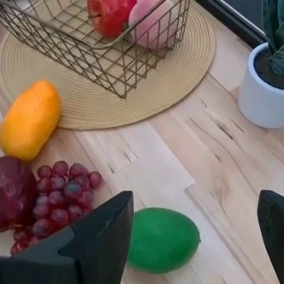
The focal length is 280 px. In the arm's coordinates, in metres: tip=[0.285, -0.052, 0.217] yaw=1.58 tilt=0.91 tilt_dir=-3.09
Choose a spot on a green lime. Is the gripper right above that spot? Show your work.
Green lime: pixel (163, 239)
Where the gripper would land: (191, 280)
Gap right in the picture ≈ -0.026 m
Gap up in the picture ≈ 0.028 m
Picture right, in the arm's axes = (cos(yaw), sin(yaw)) = (cos(1.58), sin(1.58)) = (-0.009, 1.000)
Picture up, in the arm's axes = (-sin(yaw), cos(yaw)) = (-1.000, -0.009)
Move = gap right × picture right + gap up × picture up = -0.026 × (-0.009, 1.000) + 0.028 × (-1.000, -0.009) = (-0.028, -0.026) m
Target = tip + move = (0.285, -0.052) + (-0.028, -0.026) = (0.257, -0.078) m
Distance to move = √((-0.028)² + (-0.026)²) = 0.038 m
Lined up (within 0.02 m)? 0.038 ≥ 0.02, so no
